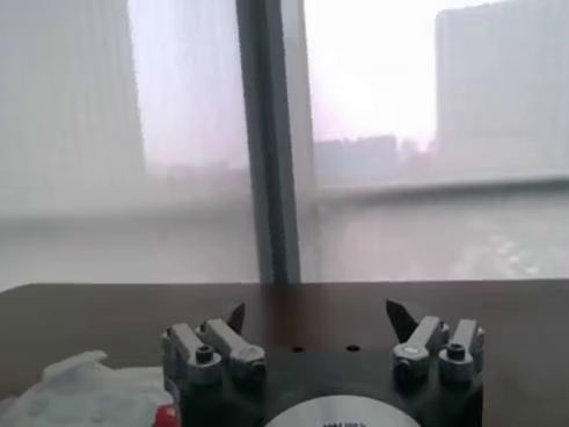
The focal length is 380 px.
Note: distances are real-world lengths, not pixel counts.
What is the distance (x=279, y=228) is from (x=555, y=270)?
59.3 centimetres

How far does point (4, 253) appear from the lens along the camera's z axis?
104.5 centimetres

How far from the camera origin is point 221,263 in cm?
93.8

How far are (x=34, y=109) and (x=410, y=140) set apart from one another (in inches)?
36.63

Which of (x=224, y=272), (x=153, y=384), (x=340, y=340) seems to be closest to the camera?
(x=153, y=384)

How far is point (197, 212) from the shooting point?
0.943m

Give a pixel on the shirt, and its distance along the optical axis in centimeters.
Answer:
[82, 393], 32.6 centimeters

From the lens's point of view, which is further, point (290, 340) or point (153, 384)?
point (290, 340)

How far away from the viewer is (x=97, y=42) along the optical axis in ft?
3.059

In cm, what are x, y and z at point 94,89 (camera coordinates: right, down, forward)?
(-46.4, -30.1, 95.2)

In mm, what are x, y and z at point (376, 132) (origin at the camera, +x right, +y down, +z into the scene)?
(205, -179, 848)

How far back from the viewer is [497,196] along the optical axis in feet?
2.583

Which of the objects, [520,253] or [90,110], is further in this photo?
[90,110]

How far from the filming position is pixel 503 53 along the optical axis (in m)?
0.770

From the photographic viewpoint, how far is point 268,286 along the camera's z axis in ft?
2.385

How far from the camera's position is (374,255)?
0.862m

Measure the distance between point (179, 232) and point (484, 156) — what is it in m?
0.724

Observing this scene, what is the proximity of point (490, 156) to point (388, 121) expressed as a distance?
0.744ft
